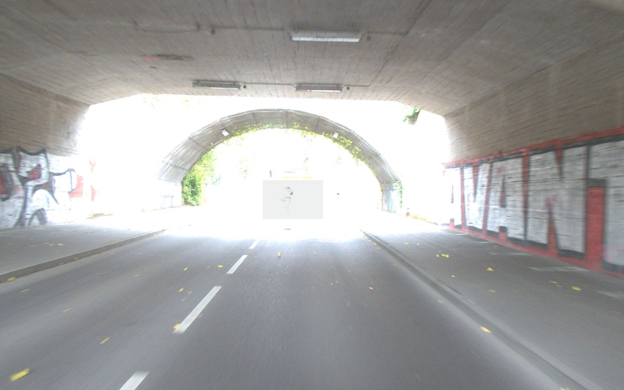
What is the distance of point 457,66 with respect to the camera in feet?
51.8

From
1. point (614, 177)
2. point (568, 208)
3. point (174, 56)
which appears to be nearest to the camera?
point (614, 177)

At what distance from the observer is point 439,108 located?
22447 millimetres

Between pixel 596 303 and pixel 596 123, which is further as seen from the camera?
pixel 596 123

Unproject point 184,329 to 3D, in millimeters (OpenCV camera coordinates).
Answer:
(-1413, 1416, 6469)

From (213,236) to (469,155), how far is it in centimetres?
906

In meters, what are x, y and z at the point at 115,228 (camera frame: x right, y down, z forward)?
(-6.73, 1.10, 20.02)

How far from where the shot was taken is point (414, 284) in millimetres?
9862

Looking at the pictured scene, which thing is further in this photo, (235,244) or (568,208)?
(235,244)

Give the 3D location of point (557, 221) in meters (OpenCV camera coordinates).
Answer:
(5.48, 0.57, 12.91)

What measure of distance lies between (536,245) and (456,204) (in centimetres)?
759

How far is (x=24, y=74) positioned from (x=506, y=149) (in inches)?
539

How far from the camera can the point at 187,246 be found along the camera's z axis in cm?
1558

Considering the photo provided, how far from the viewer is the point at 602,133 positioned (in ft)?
36.1

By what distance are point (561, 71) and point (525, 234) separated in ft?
13.3

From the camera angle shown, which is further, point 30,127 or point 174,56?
point 30,127

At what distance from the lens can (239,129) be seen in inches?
1470

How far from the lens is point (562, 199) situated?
41.6ft

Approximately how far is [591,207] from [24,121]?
15451 mm

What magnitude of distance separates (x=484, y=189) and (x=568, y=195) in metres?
5.79

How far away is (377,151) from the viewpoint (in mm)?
32743

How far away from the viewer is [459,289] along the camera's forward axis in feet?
28.4

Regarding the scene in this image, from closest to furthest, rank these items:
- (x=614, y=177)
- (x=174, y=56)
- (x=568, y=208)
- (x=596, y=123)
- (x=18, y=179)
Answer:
(x=614, y=177)
(x=596, y=123)
(x=568, y=208)
(x=174, y=56)
(x=18, y=179)
